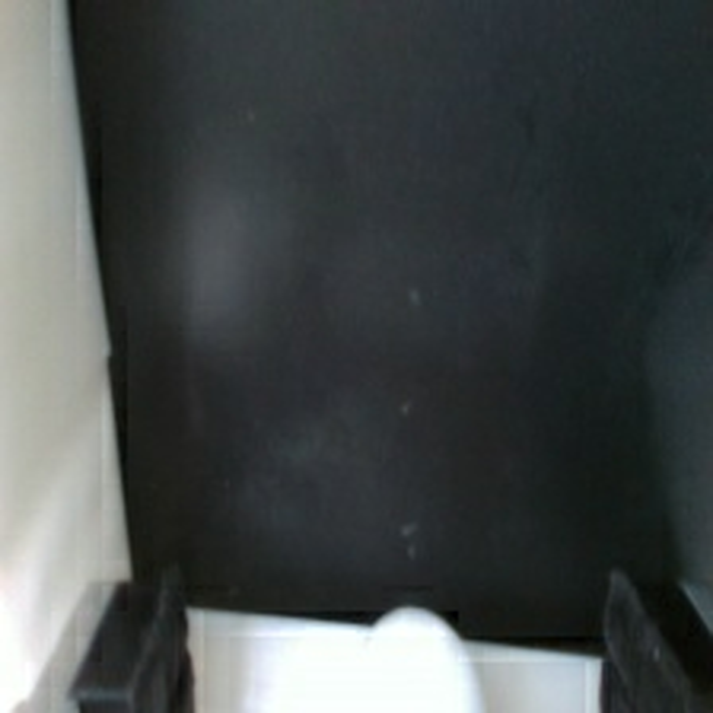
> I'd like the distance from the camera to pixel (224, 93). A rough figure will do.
3 in
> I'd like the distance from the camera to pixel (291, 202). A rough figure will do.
3 in
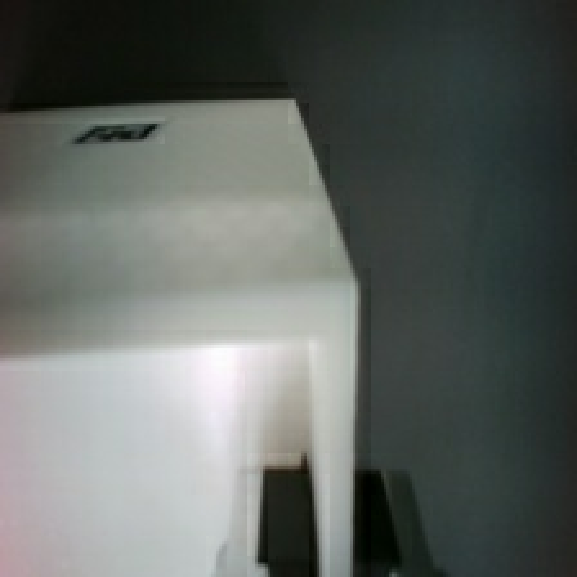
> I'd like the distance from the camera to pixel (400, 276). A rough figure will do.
7 in
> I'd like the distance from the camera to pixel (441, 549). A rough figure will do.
8 in
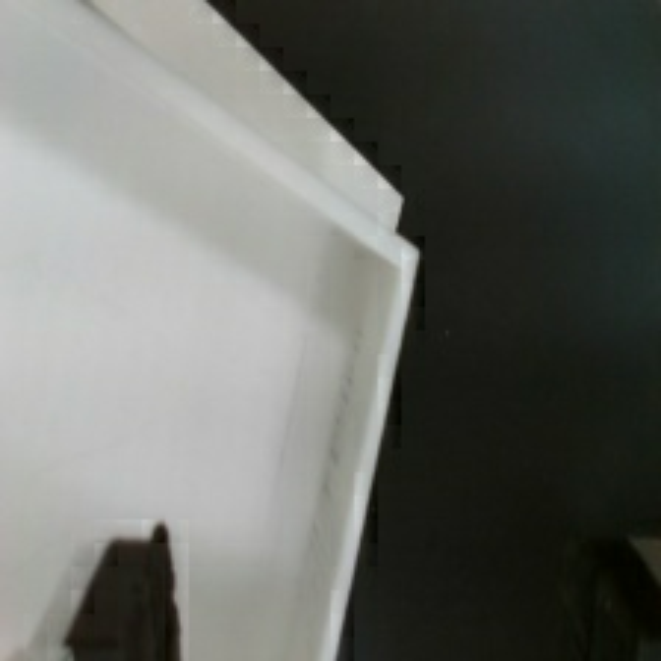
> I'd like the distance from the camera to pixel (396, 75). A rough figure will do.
9 in
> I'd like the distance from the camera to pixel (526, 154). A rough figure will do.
11 in
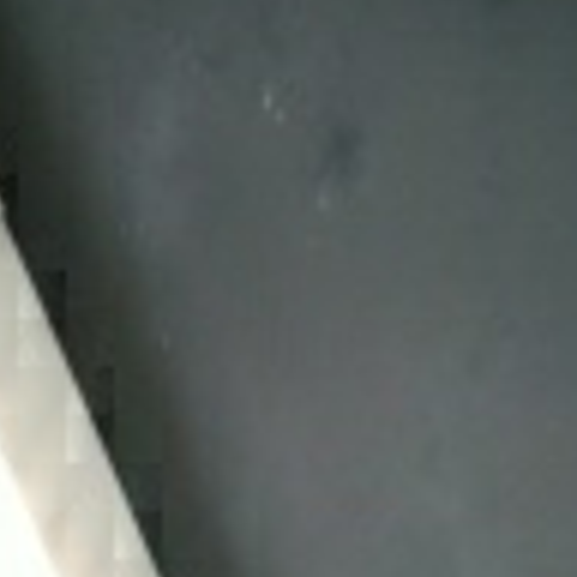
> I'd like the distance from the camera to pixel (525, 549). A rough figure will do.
8 in
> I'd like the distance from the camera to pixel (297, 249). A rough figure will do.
7 in
